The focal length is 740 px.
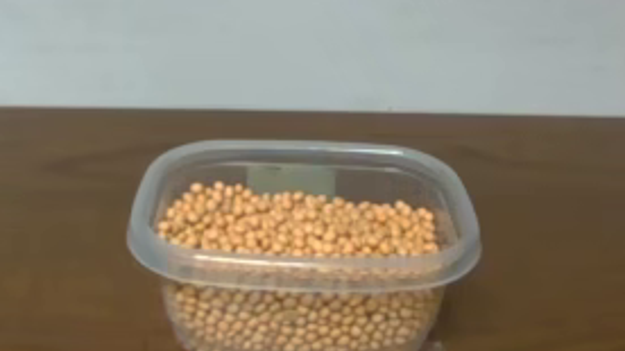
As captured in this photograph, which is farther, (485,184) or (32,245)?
(485,184)

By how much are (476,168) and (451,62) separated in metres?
0.115

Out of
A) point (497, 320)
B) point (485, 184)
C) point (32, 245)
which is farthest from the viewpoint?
point (485, 184)

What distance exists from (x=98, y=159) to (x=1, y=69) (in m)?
0.132

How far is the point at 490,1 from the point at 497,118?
9.8cm

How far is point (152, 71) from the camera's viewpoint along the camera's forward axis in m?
0.600

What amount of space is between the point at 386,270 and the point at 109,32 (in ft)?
1.223

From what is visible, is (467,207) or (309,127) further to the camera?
(309,127)

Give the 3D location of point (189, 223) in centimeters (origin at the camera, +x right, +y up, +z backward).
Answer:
(-5.9, -2.3, -35.0)

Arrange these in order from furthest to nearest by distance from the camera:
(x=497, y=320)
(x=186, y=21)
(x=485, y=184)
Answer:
(x=186, y=21)
(x=485, y=184)
(x=497, y=320)

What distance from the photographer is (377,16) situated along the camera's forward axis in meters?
0.595

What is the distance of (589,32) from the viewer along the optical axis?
2.019 feet

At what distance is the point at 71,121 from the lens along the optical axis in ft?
1.919

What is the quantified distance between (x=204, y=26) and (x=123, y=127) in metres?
0.103

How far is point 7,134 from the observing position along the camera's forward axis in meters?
0.559

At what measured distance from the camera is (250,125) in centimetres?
59.1

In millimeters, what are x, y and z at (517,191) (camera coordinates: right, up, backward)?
(144, -12, -519)

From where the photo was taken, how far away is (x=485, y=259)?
439 mm

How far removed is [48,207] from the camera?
470 mm

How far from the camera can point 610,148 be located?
58.8cm

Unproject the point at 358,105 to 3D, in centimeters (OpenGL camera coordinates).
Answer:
(3.9, 5.9, -62.9)

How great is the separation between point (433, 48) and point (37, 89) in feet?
1.065

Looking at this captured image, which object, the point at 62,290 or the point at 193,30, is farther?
the point at 193,30
